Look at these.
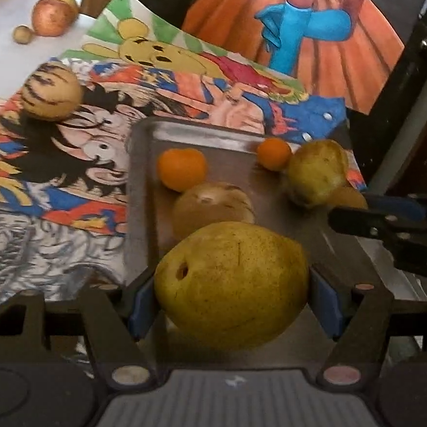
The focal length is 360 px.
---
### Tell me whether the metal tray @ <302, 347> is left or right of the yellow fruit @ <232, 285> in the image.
right

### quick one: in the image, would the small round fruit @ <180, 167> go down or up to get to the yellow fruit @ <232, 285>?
down

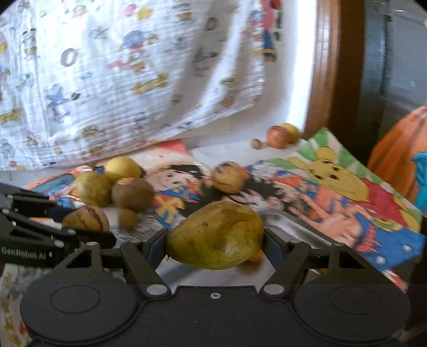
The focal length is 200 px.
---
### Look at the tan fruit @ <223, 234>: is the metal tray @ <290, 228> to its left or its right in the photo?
right

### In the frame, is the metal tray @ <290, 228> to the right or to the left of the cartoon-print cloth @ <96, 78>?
right

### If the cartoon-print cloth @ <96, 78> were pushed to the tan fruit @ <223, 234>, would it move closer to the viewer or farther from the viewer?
closer

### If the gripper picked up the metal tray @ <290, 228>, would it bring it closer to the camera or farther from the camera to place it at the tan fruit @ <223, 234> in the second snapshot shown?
closer

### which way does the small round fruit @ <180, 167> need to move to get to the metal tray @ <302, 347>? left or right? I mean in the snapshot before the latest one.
right

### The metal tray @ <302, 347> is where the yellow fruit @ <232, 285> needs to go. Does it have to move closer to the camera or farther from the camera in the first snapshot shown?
farther

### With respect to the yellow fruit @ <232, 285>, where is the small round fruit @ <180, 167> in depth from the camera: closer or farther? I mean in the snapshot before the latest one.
farther

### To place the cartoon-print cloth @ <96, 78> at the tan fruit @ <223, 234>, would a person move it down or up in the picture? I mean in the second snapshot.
down

